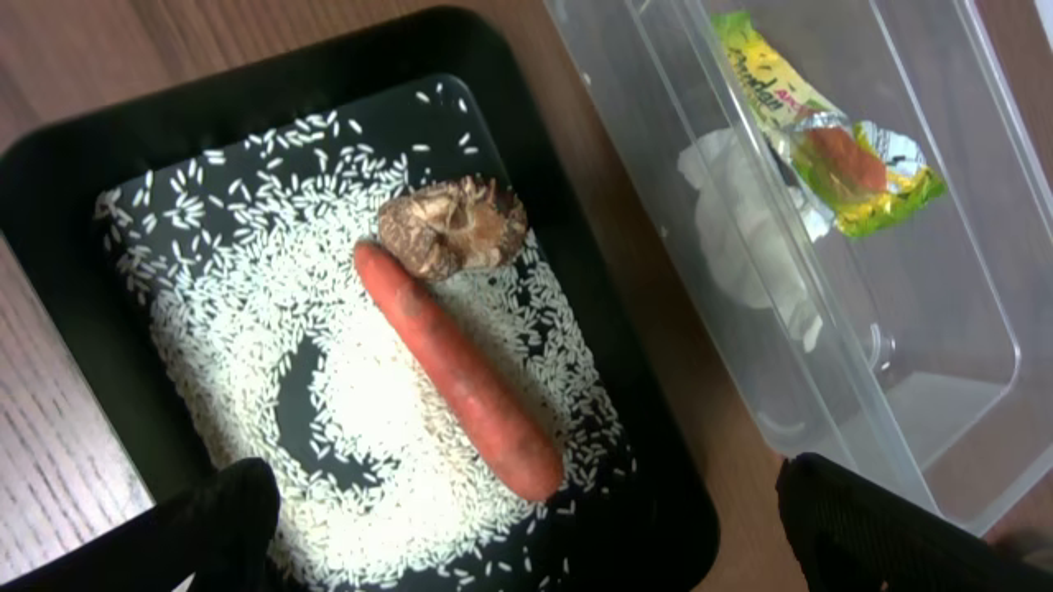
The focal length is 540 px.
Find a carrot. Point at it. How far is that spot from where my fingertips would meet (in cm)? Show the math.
Where the fingertips would meet: at (524, 486), depth ≈ 9.5 cm
Carrot: at (514, 444), depth ≈ 22.3 cm
Forward = object depth - fingertip depth = 22.3 - 9.5 = 12.8 cm
Right of the fingertips ≈ -0.6 cm
Down from the fingertips ≈ 2.8 cm
Distance = √(forward² + right² + down²) = √(12.8² + (-0.6)² + 2.8²) = 13.1 cm
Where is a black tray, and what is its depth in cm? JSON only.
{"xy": [96, 150], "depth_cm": 19.0}
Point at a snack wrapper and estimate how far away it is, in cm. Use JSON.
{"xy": [861, 166], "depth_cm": 23.0}
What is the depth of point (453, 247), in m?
0.232
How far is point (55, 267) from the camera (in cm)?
18.0
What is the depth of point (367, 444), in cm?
23.4
